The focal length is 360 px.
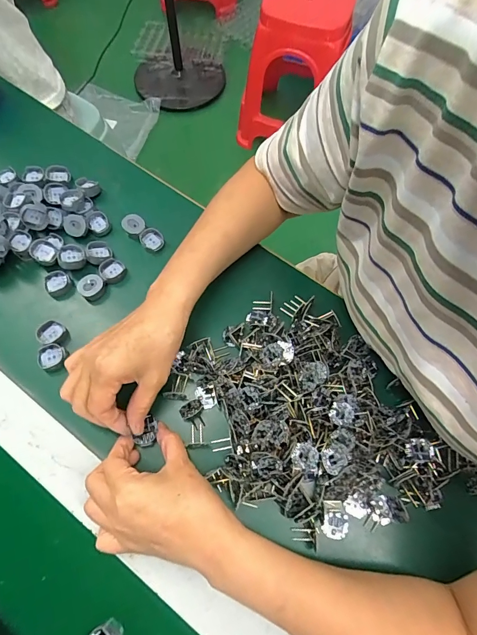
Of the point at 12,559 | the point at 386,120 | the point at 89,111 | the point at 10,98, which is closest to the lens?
the point at 386,120

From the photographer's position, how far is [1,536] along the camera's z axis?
32.9cm

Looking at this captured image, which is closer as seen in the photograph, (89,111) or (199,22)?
(89,111)

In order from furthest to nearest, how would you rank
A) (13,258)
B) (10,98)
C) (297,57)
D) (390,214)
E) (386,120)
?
(297,57) → (10,98) → (13,258) → (390,214) → (386,120)

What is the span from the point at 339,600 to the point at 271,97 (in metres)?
1.695

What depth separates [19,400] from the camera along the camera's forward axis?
1.198ft

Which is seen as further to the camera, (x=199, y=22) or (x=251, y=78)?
(x=199, y=22)

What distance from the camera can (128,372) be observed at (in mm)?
304

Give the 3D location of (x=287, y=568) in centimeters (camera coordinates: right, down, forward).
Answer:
(3.6, 18.5, 26.7)

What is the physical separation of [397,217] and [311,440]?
211 millimetres

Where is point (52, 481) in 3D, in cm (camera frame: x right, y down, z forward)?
(-17.7, 15.6, 34.4)

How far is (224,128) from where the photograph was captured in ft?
5.229

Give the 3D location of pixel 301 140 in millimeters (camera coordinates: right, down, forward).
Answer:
(58, -163, 333)

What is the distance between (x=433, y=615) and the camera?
270mm

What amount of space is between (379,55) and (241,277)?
0.247 metres

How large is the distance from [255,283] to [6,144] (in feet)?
1.297

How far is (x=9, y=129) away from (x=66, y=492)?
1.560ft

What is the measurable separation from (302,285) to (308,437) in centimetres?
17.6

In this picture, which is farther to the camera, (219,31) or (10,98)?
(219,31)

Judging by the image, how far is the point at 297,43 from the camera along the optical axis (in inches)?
44.12

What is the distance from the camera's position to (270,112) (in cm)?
157.8

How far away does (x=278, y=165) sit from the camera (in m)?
0.358

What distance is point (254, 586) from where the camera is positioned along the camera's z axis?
261 millimetres
